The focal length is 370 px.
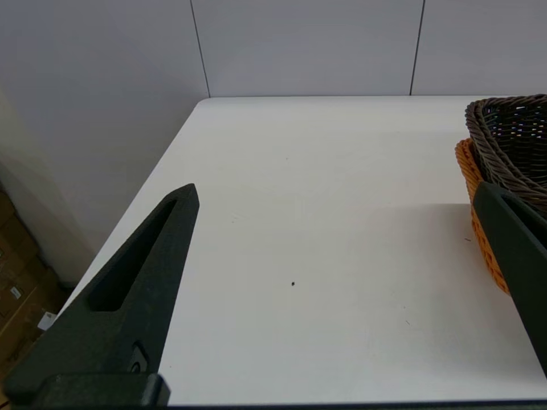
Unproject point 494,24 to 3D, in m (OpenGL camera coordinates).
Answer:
(0.382, 0.314, -0.597)

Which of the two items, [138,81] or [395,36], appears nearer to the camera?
[395,36]

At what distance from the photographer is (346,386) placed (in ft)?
0.92

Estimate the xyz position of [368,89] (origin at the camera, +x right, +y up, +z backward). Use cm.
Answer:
(18.5, 22.3, -69.8)

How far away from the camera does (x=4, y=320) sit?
42.06 inches

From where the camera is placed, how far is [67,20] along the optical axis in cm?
68.0

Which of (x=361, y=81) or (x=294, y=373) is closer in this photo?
(x=294, y=373)

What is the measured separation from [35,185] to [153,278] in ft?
3.59

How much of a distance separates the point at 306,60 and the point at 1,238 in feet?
3.06

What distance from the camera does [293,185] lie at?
0.49 metres

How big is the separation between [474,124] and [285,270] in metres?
0.24

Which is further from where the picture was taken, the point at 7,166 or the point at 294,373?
the point at 7,166

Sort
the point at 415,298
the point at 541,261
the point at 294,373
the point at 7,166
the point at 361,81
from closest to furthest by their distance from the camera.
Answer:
the point at 541,261
the point at 294,373
the point at 415,298
the point at 361,81
the point at 7,166

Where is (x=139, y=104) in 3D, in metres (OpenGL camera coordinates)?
(-0.265, 0.201, -0.772)

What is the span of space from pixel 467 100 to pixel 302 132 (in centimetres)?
33.3

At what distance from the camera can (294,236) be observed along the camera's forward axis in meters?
0.42

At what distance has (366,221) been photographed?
427 millimetres

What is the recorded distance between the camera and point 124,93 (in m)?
0.76

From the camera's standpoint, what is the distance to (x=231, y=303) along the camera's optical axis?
354 millimetres

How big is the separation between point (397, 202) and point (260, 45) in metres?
0.40

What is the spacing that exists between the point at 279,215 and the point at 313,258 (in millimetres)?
81

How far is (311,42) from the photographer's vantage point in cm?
65.6

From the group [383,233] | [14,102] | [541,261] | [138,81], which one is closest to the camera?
[541,261]
